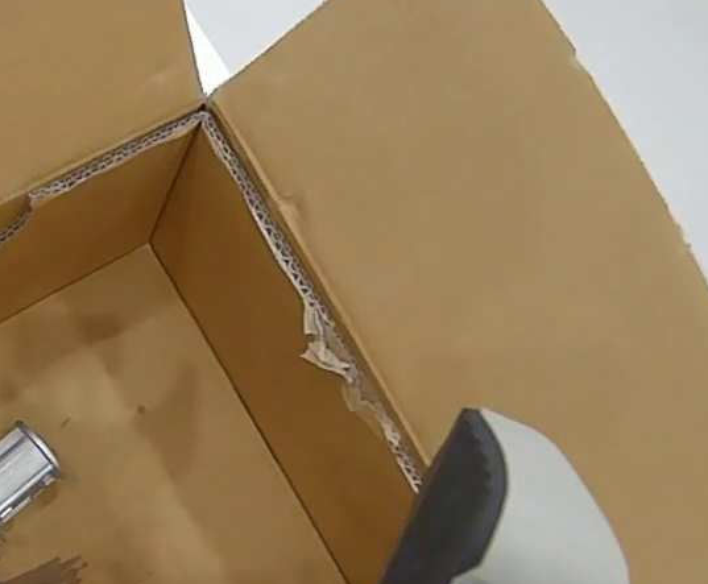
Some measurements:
### Given 90 cm, is point (284, 483) nearer the camera than that? Answer yes or no.
Yes

### Check whether the distance from the camera to point (539, 1) exceeds 60 cm. Answer yes or no.
No

### In this picture, how far from the camera is point (299, 539)? Roughly is fine.
Approx. 41 cm

### How much distance separates the camera from point (568, 215)? Roughly is fine.
Approx. 28 cm

### Compute the depth of point (294, 226) in camera coordinates. Roughly is fine.
Approx. 29 cm

### Report the depth value at point (679, 175). Roughly is fine.
Approx. 163 cm

